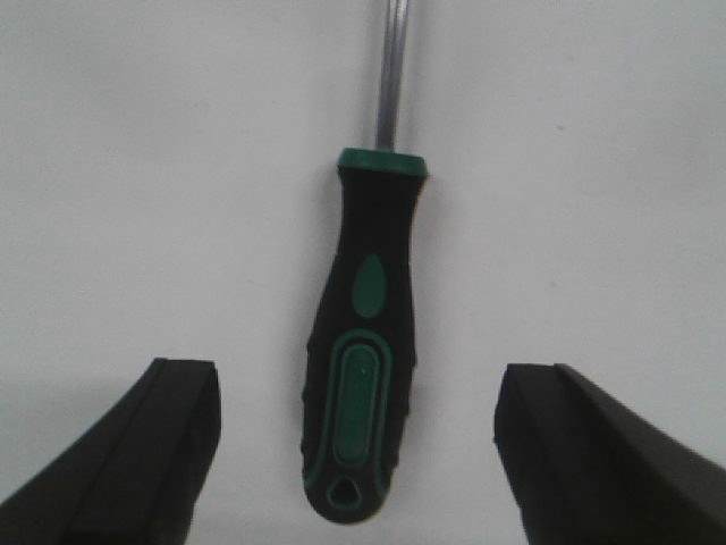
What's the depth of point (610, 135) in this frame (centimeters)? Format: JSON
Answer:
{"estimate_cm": 17}
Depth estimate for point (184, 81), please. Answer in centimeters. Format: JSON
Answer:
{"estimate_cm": 17}
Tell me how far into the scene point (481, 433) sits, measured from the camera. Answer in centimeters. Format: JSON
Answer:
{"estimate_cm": 19}
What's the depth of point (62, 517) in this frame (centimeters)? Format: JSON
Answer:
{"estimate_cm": 7}
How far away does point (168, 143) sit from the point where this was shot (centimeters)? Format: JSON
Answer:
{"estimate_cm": 18}
